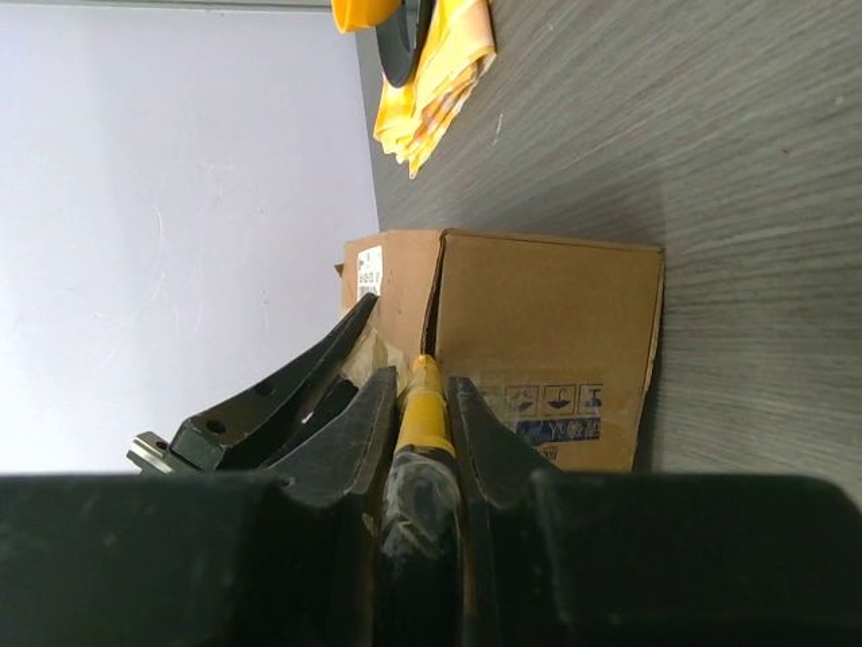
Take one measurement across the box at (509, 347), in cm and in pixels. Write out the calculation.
Physical span ≈ 11.5 cm
Endpoints: (380, 335), (652, 362)
Apparent span = sqrt((652 - 380)^2 + (362 - 335)^2) = 273 px
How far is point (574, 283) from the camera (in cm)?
19.2
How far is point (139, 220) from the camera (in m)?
0.713
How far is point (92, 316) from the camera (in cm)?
70.3
